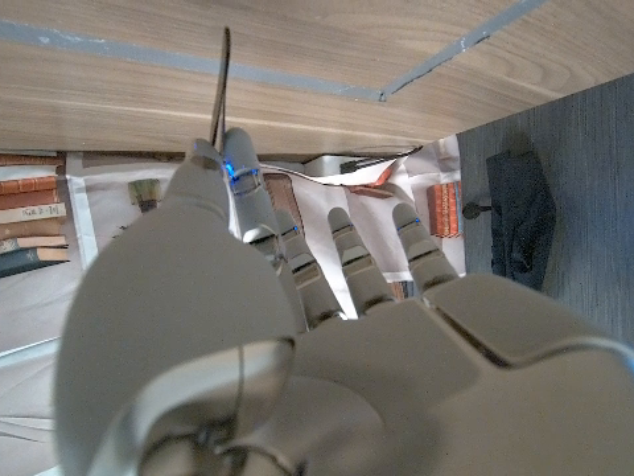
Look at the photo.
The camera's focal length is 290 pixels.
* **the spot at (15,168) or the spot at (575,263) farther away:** The spot at (575,263)
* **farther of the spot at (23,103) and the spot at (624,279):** The spot at (624,279)
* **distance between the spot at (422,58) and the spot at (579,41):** 12cm
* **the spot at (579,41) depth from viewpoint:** 25cm
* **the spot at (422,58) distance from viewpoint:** 25cm
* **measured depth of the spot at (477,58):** 26cm
